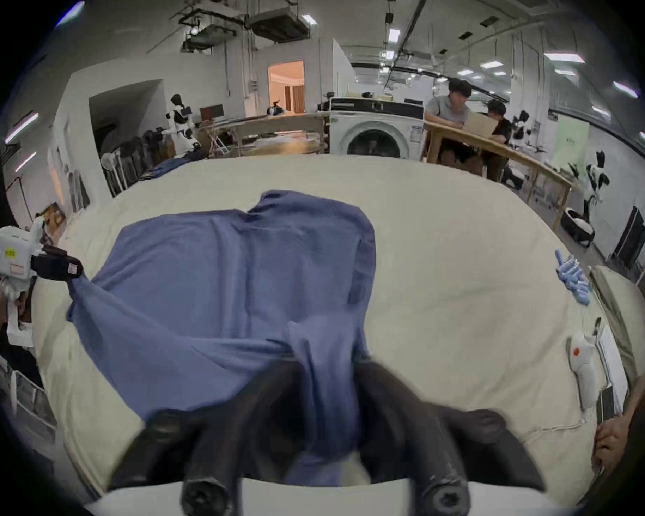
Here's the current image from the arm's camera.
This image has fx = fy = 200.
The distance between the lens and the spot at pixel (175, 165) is 85.8cm.
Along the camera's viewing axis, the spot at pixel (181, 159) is 92.7cm out.
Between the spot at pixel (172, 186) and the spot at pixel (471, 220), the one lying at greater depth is the spot at pixel (172, 186).
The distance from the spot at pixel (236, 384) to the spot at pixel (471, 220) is 50.8cm.
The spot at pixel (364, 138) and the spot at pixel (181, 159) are 115.5cm apart.
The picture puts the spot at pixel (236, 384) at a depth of 11.1cm.
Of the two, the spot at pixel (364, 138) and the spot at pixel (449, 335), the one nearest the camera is the spot at pixel (449, 335).
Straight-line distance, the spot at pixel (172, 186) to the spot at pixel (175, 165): 42.4cm.
